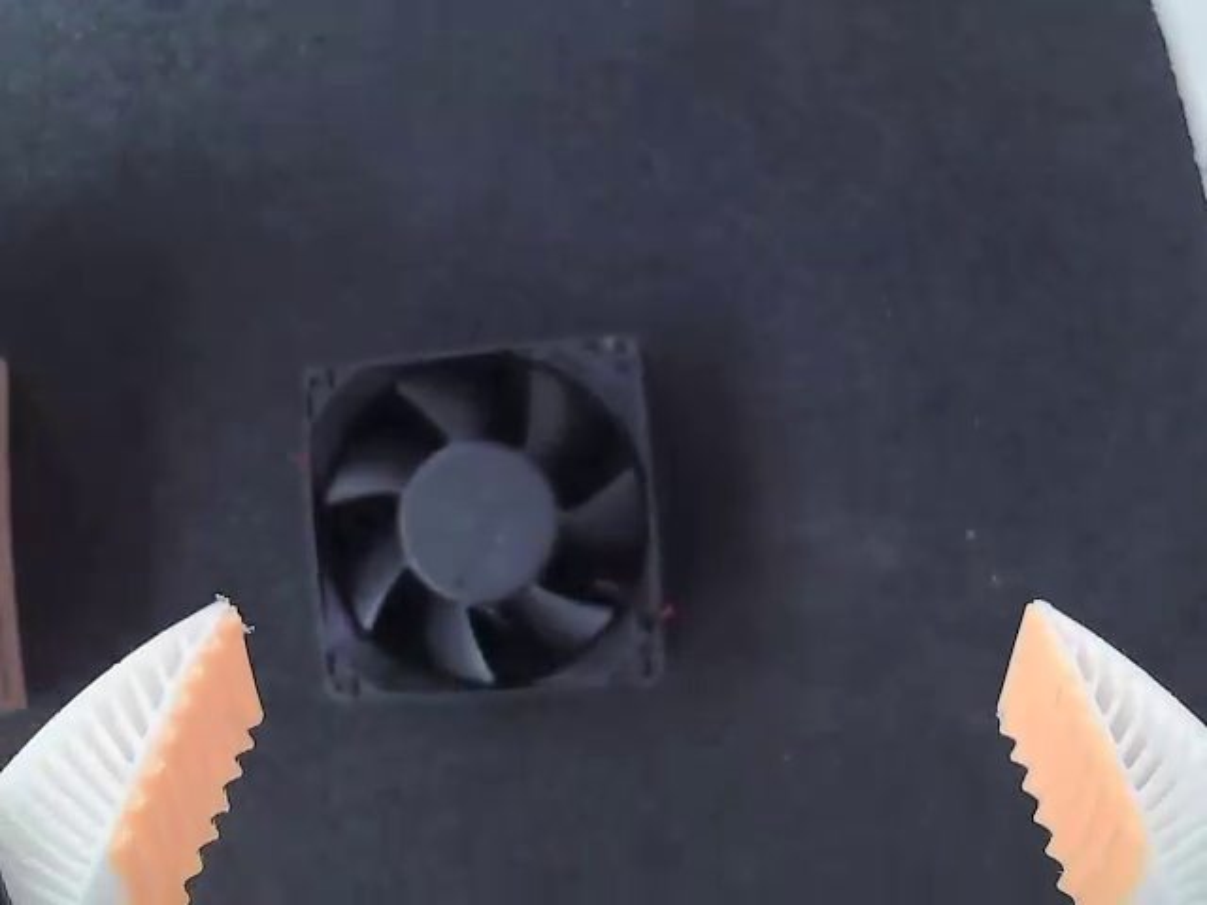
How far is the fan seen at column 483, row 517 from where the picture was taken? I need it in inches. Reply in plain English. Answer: The depth of the fan seen at column 483, row 517 is 10.5 in.
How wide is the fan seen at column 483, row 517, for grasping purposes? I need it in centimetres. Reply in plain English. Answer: The width across the fan seen at column 483, row 517 works out to 8.7 cm.
